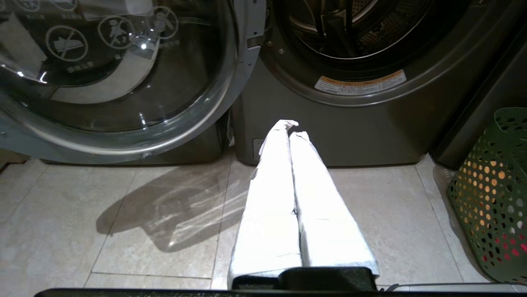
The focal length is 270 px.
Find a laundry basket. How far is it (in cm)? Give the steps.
Position in the image: (487, 187)
Endpoints: (487, 128), (487, 273)
Apparent span = 273 - 128 = 145 px
Physical span ≈ 37.2 cm
Distance from the camera = focal length × physical span / apparent span = 270 × 37.2 / 145 = 69.3 cm
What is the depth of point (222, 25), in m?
0.49
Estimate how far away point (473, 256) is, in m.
0.72
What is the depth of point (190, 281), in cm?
69.4
